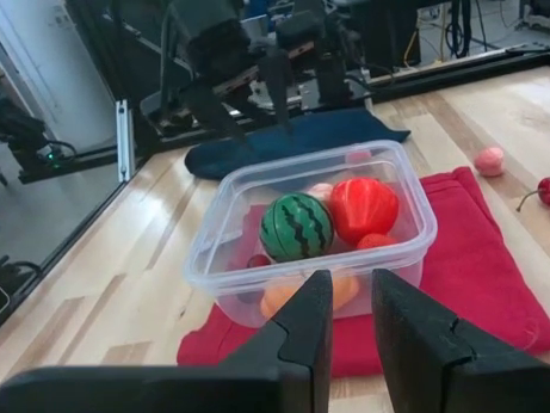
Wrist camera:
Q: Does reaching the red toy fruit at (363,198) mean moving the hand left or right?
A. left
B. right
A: B
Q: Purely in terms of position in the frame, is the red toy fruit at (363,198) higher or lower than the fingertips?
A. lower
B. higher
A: B
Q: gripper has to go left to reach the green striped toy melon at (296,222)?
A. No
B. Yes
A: B
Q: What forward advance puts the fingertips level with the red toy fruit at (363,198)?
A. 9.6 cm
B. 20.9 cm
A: B
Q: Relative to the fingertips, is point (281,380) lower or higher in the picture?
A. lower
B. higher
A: A
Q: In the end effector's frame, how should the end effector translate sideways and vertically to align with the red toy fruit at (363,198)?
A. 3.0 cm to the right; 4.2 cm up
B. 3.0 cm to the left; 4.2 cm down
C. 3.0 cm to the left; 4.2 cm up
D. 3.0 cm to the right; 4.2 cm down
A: D
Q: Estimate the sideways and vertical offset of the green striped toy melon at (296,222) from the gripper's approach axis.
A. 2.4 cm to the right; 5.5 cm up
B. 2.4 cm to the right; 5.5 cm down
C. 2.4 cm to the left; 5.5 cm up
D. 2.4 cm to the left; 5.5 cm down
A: D
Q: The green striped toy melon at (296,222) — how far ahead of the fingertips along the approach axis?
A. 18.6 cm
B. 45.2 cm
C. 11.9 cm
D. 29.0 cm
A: A
